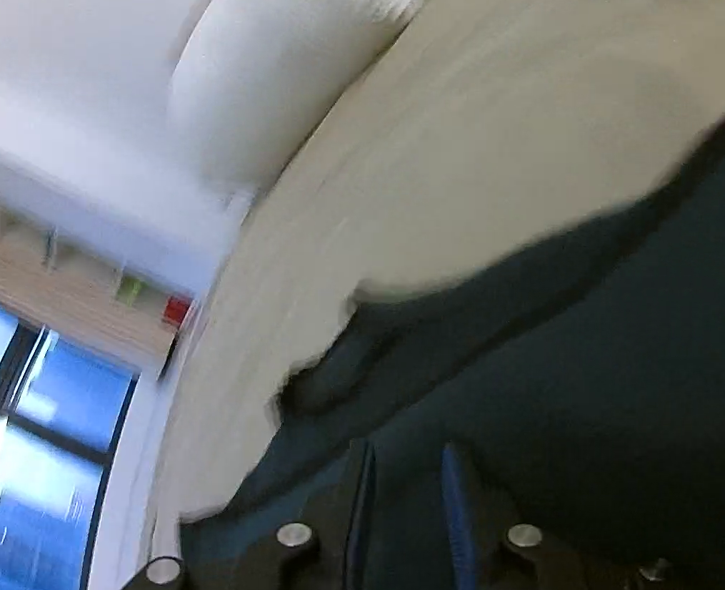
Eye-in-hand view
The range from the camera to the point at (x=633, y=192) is 0.14m.
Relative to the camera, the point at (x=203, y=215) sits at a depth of 1.95m.
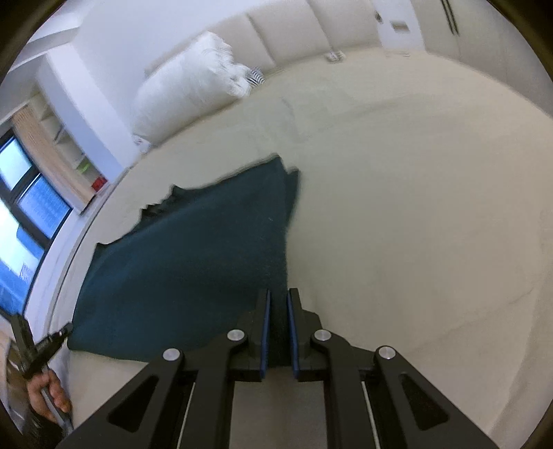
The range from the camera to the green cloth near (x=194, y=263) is 0.20m.
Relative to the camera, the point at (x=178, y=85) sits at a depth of 0.77m.
